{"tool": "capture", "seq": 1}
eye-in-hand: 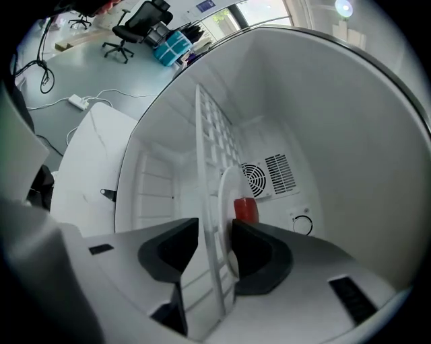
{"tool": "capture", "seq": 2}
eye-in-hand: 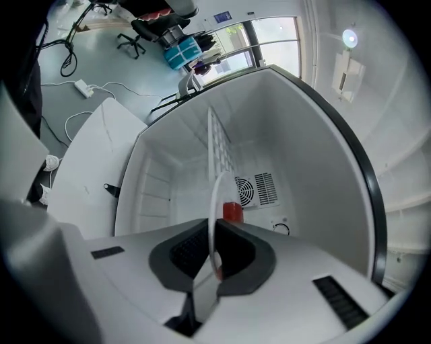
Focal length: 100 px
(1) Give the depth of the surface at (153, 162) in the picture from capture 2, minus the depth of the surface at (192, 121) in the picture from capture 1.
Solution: 8.7 cm
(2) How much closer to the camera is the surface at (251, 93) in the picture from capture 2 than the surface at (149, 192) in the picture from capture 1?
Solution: 8.7 cm
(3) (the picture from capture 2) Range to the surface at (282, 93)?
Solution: 13.7 cm
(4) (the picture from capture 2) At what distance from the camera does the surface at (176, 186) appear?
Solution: 39.2 cm
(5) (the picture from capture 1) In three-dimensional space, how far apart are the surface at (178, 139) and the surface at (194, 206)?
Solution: 22.0 cm
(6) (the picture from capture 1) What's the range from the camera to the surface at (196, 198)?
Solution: 30.4 cm
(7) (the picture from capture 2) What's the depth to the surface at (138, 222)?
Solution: 23.5 cm
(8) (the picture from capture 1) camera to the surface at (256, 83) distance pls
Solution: 16.7 cm
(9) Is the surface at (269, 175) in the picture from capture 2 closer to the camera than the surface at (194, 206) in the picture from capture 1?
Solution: yes
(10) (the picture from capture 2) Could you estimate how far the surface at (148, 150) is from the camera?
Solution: 32.5 cm
